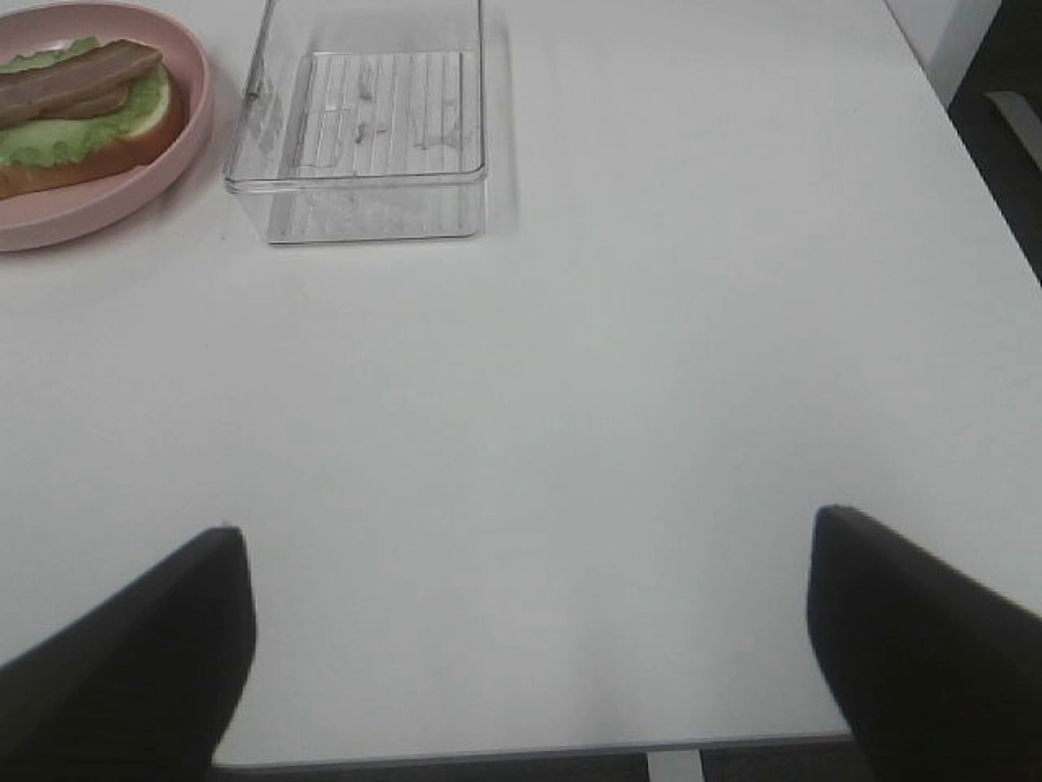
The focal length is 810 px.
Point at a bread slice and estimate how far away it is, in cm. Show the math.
Pixel: (139, 147)
Edges: (22, 193), (181, 106)
Size in pixels = sqrt((181 - 22)^2 + (193 - 106)^2) = 181 px
True size: about 10.0 cm
Distance from the camera = focal length * true size / size in pixels = 810 * 10.0 / 181 = 44.8 cm
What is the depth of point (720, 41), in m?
0.539
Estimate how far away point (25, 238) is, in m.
0.427
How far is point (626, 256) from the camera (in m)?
0.434
